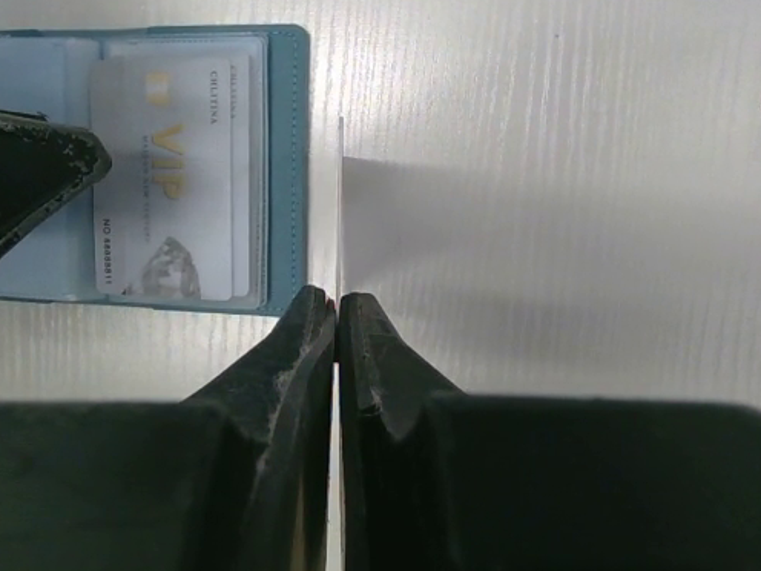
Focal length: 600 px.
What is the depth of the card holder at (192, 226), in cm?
21.6
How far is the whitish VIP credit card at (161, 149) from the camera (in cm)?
21.2
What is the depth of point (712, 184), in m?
0.205
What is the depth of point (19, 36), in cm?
21.7
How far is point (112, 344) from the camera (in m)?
0.230
